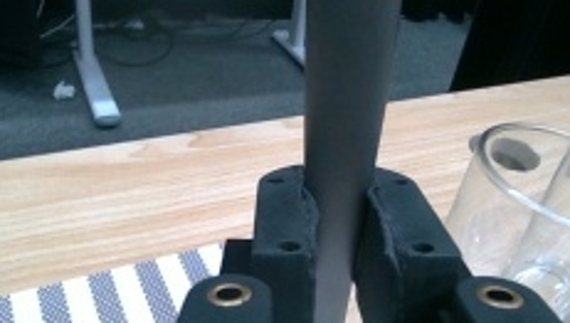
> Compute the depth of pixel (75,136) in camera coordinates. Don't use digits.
one hundred thirty-seven centimetres
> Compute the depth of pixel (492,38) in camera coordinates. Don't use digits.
one hundred forty centimetres
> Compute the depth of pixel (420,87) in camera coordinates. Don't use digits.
one hundred ninety-one centimetres
